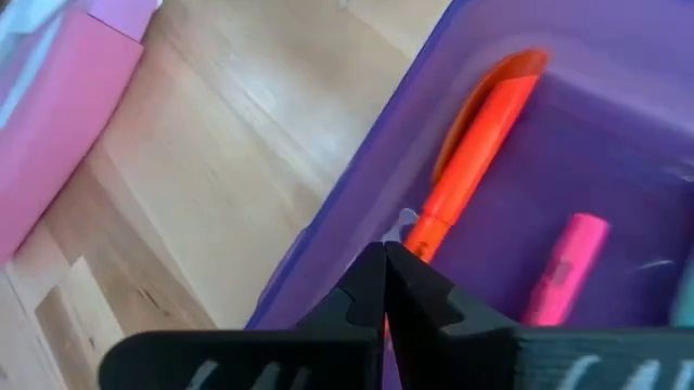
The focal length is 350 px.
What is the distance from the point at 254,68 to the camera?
0.155m

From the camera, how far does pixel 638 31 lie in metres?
0.107

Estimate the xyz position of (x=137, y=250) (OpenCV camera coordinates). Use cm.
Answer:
(-10.2, 2.7, 16.4)

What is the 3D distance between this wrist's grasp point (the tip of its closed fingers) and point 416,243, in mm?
12

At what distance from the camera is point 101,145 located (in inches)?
7.11

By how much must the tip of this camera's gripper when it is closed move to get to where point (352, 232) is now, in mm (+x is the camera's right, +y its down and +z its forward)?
(-11, -5, 19)

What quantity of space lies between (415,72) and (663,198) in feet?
0.280

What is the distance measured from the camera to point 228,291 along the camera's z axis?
145mm

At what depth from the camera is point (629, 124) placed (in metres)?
0.106

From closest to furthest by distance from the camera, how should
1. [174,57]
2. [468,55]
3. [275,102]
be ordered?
[468,55]
[275,102]
[174,57]

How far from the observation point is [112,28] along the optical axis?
0.165m

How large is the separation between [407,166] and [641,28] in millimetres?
83

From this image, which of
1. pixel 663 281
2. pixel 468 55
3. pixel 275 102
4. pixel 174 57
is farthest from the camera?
pixel 174 57

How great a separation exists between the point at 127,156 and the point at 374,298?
0.533 feet

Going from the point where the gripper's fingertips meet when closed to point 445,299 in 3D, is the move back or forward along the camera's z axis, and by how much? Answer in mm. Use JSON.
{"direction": "back", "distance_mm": 41}

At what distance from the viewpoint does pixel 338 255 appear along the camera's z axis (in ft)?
0.423

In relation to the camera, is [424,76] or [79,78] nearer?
[424,76]

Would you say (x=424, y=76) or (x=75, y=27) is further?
(x=75, y=27)

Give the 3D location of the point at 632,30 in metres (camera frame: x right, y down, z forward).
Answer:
(0.086, -0.051, 0.108)

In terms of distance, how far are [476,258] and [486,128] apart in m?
0.042

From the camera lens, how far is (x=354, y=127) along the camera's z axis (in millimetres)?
135

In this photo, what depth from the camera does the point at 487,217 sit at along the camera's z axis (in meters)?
0.116

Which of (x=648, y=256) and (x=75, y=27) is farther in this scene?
(x=75, y=27)

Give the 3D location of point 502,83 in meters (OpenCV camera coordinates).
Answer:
(0.048, -0.036, 0.114)

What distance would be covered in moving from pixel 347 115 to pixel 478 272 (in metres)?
0.075

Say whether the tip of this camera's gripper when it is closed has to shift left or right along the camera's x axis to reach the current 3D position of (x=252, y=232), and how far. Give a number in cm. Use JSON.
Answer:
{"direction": "left", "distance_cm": 5.3}

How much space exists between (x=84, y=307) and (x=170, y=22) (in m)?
0.148
